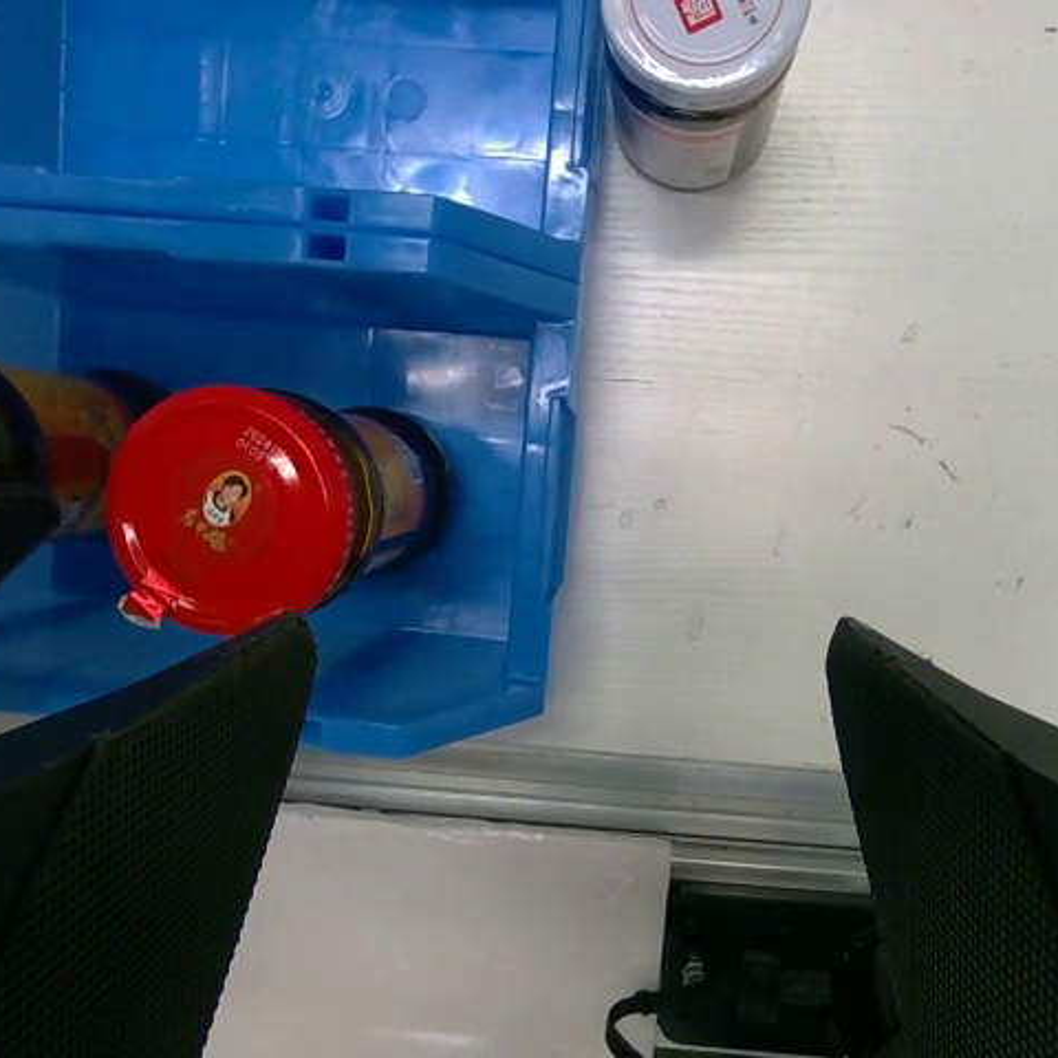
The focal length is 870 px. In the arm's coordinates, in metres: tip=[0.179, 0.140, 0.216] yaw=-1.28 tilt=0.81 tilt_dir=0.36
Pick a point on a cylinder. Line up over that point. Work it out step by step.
Cylinder: pixel (699, 67)
Where the gripper would land: (628, 541)
Gap right in the picture ~ 0.025 m
Gap up in the picture ~ 0.145 m
Picture right, in the arm's axes = (cos(yaw), sin(yaw)) = (cos(-1.28), sin(-1.28)) = (0.287, -0.958)
Picture up, in the arm's axes = (-sin(yaw), cos(yaw)) = (0.958, 0.287)
Move = gap right * picture right + gap up * picture up = 0.025 * (0.287, -0.958) + 0.145 * (0.958, 0.287) = (0.146, 0.018) m
Goal = tip + move = (0.179, 0.140) + (0.146, 0.018) = (0.325, 0.158) m
Length of the move = sqrt(0.146**2 + 0.018**2) = 0.147 m
Lined up already (within 0.02 m)? 0.147 >= 0.02, so no
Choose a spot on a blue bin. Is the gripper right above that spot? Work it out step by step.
Blue bin: pixel (322, 199)
Where the gripper would land: (628, 541)
Gap right in the picture ~ -0.080 m
Gap up in the picture ~ 0.104 m
Picture right, in the arm's axes = (cos(yaw), sin(yaw)) = (cos(-1.28), sin(-1.28)) = (0.287, -0.958)
Picture up, in the arm's axes = (-sin(yaw), cos(yaw)) = (0.958, 0.287)
Move = gap right * picture right + gap up * picture up = -0.080 * (0.287, -0.958) + 0.104 * (0.958, 0.287) = (0.077, 0.106) m
Goal = tip + move = (0.179, 0.140) + (0.077, 0.106) = (0.256, 0.246) m
Length of the move = sqrt(0.077**2 + 0.106**2) = 0.131 m
Lined up (within 0.02 m)? 0.131 >= 0.02, so no
